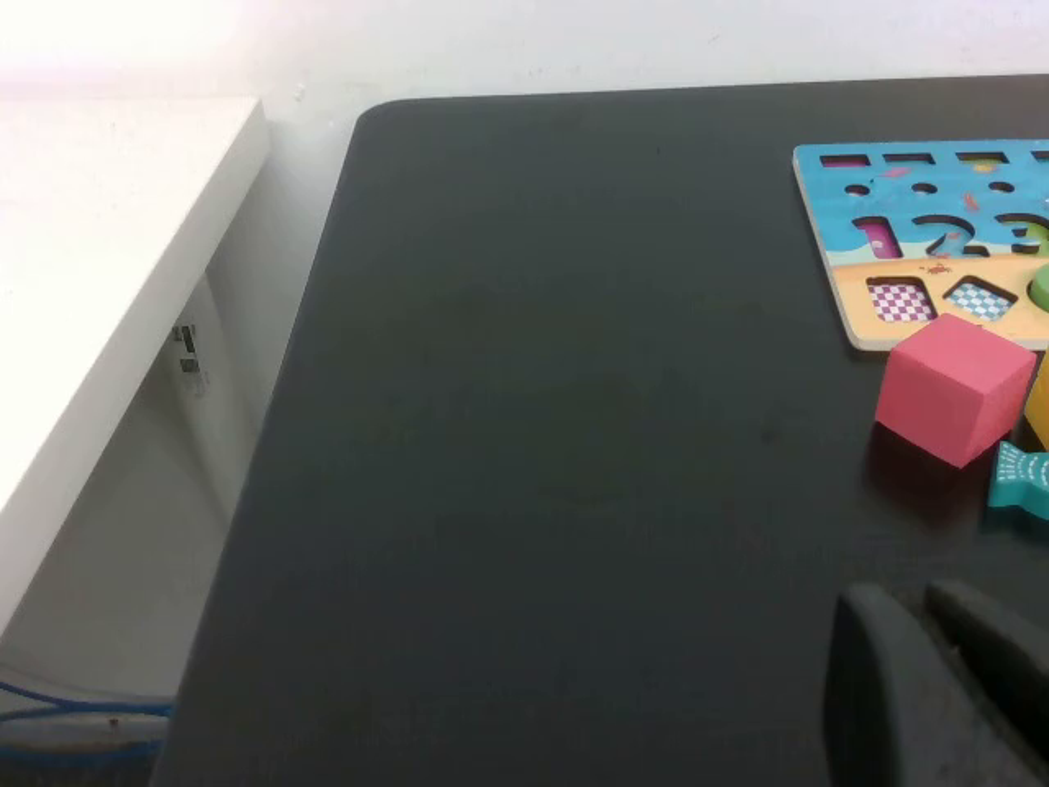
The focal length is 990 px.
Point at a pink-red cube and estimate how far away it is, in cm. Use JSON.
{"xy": [951, 389], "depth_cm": 36.5}
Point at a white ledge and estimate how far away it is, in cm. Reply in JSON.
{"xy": [100, 310], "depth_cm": 46.4}
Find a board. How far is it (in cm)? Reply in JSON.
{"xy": [918, 245], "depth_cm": 48.8}
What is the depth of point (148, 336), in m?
0.482
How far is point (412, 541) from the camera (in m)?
0.350
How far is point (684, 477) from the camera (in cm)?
37.2
